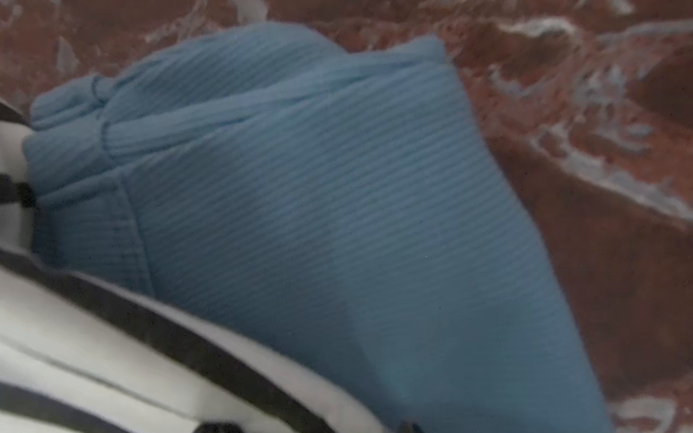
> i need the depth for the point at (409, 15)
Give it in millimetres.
100 millimetres
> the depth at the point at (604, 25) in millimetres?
98 millimetres
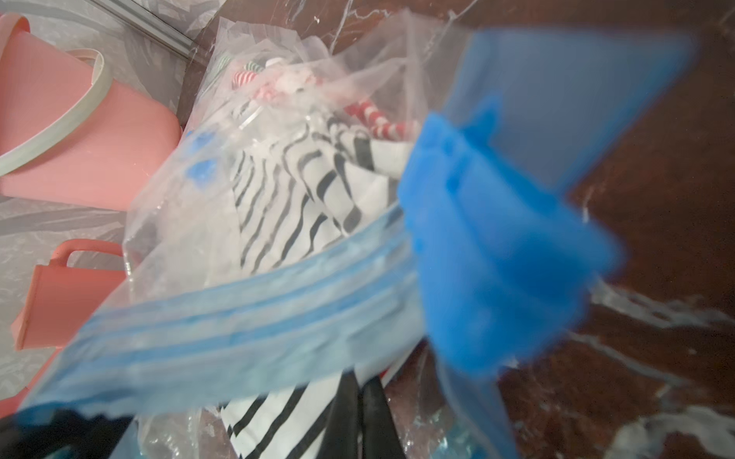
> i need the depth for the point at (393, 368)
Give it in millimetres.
122 millimetres
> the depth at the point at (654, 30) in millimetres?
91 millimetres
